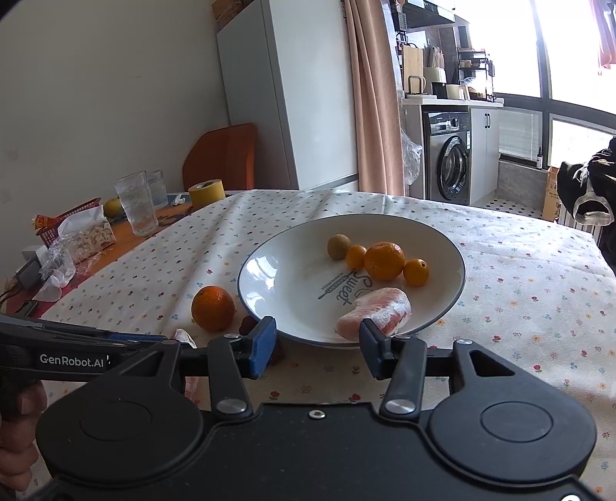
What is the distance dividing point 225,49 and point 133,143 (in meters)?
0.640

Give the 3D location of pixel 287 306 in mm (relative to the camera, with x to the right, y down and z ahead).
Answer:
(-27, 49, 263)

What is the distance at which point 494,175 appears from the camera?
218.5cm

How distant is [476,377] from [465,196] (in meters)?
2.184

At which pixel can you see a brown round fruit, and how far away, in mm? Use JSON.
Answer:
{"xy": [339, 246], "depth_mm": 318}

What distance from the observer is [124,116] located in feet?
3.304

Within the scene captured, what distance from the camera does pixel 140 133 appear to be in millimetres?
1090

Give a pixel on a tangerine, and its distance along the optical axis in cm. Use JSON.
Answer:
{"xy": [385, 260], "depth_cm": 26.4}

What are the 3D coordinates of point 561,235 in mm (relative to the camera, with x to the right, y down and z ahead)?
(362, -27, 307)

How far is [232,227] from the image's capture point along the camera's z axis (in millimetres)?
457

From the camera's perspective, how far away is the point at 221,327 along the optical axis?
248mm

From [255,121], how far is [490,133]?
195.7cm

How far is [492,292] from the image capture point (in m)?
0.243

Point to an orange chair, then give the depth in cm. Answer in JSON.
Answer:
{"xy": [223, 158], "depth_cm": 120.2}

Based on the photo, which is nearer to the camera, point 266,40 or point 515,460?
point 515,460

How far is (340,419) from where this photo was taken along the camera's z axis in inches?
2.08

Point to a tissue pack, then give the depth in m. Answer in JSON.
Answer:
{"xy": [87, 235], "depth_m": 0.464}

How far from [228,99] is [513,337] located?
149.0cm

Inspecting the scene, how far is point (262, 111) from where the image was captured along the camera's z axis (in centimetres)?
106.8

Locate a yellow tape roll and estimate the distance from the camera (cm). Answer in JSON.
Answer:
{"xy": [206, 193], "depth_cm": 58.4}

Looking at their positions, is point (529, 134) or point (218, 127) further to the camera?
point (529, 134)

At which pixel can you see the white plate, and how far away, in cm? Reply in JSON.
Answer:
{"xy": [285, 278], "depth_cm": 29.8}

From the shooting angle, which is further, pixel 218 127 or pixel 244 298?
pixel 218 127
